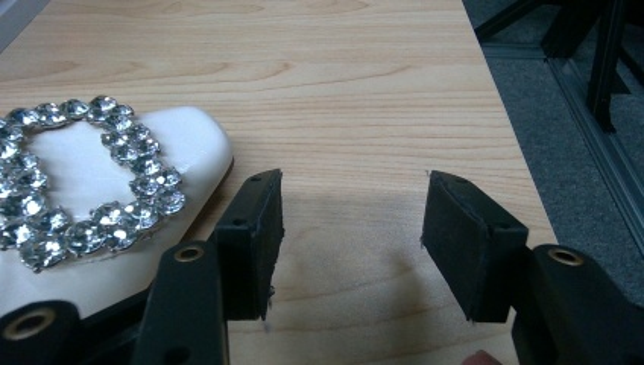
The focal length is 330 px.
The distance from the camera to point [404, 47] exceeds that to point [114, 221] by 10 centimetres.
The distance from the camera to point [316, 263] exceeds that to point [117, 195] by 3 centimetres.
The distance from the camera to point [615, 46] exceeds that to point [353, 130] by 65 centimetres.
